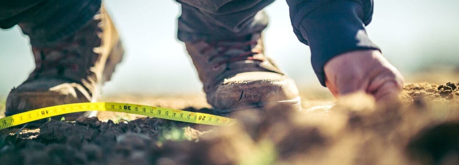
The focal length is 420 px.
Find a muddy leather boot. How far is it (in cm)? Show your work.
Position in the image: (70, 70)
Edge pixels: (7, 115), (117, 33)
Size in pixels = √((117 − 7)² + (115 − 33)²) = 137 px
True size ≈ 20.2 cm
Depth = focal length × true size / size in pixels = 420 × 20.2 / 137 = 61.9 cm
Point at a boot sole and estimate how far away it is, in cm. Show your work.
Position in the image: (263, 105)
Edge pixels: (214, 111), (300, 102)
Size in pixels = √((300 − 214)² + (111 − 102)²) = 86 px
True size ≈ 10.7 cm
Depth = focal length × true size / size in pixels = 420 × 10.7 / 86 = 52.3 cm
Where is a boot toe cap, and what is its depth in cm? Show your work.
Position in the image: (253, 91)
Edge pixels: (207, 95), (295, 86)
Size in pixels = √((295 − 207)² + (95 − 86)²) = 88 px
True size ≈ 11.0 cm
Depth = focal length × true size / size in pixels = 420 × 11.0 / 88 = 52.5 cm
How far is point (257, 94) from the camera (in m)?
0.512
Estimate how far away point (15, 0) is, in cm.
52.9
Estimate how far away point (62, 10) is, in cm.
57.4
